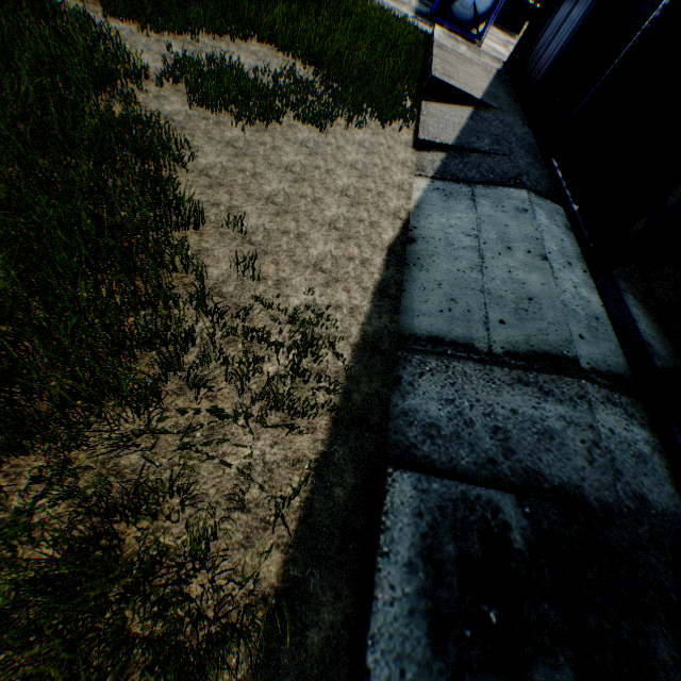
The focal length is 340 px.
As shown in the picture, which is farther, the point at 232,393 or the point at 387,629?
the point at 232,393

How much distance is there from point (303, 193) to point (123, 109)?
2.77 meters

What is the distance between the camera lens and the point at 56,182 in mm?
3738

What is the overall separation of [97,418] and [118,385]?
43 centimetres

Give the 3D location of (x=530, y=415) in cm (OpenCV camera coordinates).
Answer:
(209, 82, 374)

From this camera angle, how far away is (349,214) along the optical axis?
557cm

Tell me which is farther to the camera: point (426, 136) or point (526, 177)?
point (426, 136)

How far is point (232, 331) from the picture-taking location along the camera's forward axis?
3.66 meters

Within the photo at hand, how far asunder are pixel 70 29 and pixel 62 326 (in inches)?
239

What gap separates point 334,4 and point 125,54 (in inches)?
350

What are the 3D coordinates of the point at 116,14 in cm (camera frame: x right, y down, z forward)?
(-434, -632, 659)

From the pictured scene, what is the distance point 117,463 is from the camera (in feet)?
8.76

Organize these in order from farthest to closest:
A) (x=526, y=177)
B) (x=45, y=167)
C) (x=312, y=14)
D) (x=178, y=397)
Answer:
(x=312, y=14) → (x=526, y=177) → (x=45, y=167) → (x=178, y=397)

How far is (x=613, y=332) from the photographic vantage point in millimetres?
4867

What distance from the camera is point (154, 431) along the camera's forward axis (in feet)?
8.83

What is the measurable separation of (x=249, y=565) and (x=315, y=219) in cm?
443

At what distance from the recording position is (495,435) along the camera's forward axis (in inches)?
141

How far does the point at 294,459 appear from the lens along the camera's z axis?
3.12 meters

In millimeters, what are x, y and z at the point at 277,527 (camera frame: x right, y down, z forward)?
(-517, 1525, 2781)

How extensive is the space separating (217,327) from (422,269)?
10.4 ft

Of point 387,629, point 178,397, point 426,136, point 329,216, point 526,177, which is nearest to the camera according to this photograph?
point 387,629

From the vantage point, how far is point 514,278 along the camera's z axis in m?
5.15

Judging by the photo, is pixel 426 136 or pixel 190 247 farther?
pixel 426 136
